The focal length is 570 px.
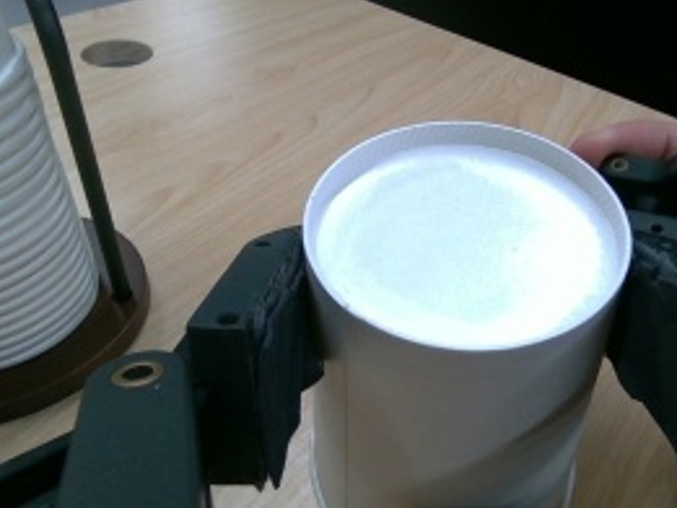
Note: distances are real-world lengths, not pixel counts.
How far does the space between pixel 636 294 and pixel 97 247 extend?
23.3 cm

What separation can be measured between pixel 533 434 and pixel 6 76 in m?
0.171

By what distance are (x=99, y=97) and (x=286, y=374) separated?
0.359 m

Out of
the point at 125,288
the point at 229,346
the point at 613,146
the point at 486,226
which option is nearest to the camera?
the point at 229,346

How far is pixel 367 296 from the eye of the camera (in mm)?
87

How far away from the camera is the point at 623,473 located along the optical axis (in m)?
0.199

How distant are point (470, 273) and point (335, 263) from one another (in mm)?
22

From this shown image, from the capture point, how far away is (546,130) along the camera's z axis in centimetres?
39.6

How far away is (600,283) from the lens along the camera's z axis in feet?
0.279

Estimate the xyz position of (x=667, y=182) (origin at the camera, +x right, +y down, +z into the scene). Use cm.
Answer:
(9.0, -2.0, 14.4)

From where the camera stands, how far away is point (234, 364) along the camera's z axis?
7.5cm

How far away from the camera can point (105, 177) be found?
324mm

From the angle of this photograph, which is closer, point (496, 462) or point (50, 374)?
point (496, 462)

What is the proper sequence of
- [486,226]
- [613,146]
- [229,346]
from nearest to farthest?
1. [229,346]
2. [486,226]
3. [613,146]

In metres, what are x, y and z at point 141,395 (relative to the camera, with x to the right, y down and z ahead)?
(-0.023, 0.016, 0.068)

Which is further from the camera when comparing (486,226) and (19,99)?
(19,99)

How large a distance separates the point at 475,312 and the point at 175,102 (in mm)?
352

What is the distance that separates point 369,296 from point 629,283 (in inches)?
1.68

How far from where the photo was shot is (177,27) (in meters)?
0.486

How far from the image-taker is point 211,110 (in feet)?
1.269

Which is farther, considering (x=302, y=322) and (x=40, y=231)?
(x=40, y=231)

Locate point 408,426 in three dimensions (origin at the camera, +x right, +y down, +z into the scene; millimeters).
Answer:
(11, 28, 90)

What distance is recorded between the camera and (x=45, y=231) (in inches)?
7.88
